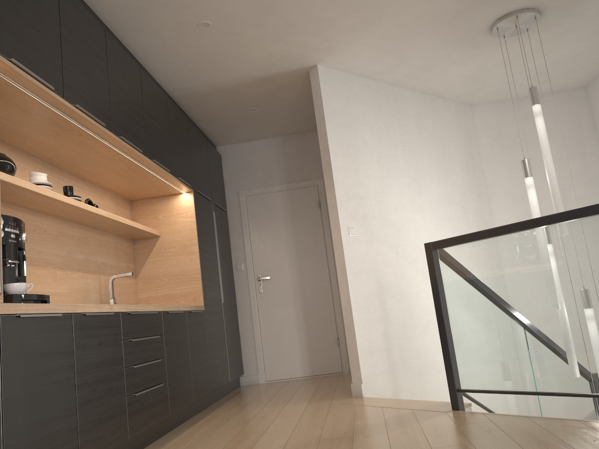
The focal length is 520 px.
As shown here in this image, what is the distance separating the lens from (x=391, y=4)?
3.62 meters

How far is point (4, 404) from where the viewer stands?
192 cm

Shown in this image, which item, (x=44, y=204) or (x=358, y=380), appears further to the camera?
(x=358, y=380)

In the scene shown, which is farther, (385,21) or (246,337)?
(246,337)

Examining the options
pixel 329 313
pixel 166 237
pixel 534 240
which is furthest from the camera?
pixel 329 313

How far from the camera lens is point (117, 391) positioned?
2780 mm

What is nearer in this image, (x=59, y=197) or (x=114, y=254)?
(x=59, y=197)

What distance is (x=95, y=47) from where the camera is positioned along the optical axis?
3116 mm

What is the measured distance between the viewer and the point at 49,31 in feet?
8.58

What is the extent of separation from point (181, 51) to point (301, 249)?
259cm

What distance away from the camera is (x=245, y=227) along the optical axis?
5.84 m

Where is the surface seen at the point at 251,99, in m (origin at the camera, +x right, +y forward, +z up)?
(-0.45, 4.86, 1.18)

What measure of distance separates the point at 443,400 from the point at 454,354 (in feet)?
5.03

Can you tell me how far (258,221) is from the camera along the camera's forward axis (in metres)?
5.84

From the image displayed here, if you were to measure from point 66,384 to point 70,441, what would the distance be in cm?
25

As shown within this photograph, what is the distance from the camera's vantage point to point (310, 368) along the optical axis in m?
5.52

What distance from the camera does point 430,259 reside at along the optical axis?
3.20 m

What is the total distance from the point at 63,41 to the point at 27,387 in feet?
5.77

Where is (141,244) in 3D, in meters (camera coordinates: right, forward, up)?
(-1.42, 4.67, -0.18)

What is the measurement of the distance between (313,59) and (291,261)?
2301 millimetres

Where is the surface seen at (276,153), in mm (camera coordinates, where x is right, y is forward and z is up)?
(-265, 5943, 814)

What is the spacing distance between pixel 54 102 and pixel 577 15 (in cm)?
387

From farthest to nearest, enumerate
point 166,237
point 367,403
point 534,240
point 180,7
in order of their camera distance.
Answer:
point 166,237, point 367,403, point 180,7, point 534,240
